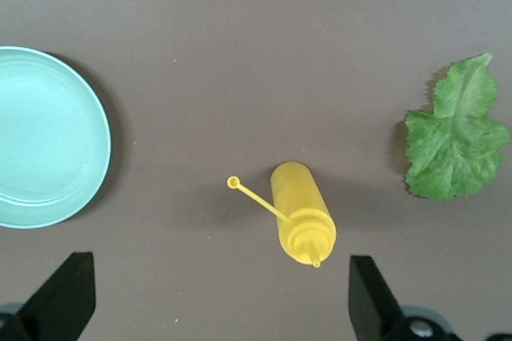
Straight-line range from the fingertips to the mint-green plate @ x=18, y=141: 40.1 centimetres.
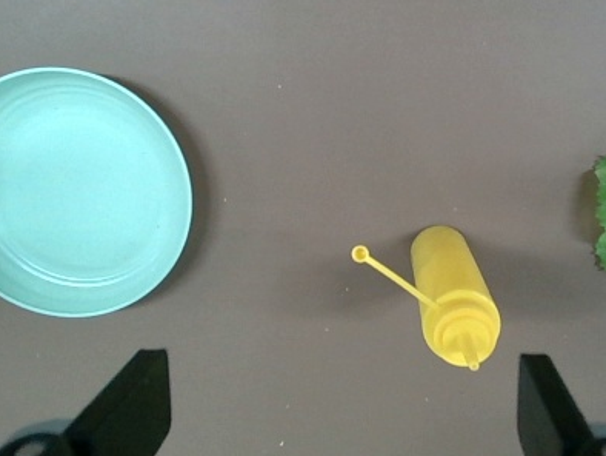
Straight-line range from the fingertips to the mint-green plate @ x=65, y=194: 40.1 centimetres.
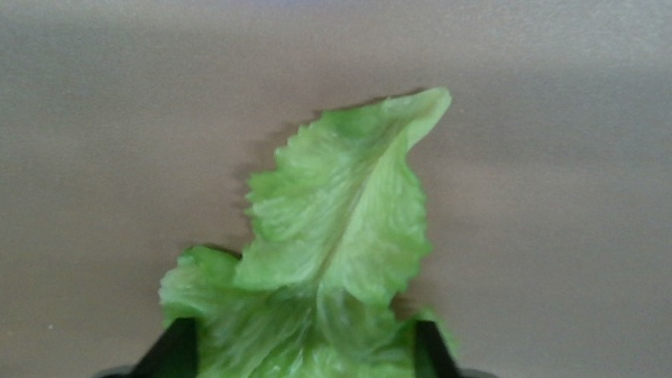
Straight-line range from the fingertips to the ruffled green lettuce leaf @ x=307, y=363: 1.3 centimetres.
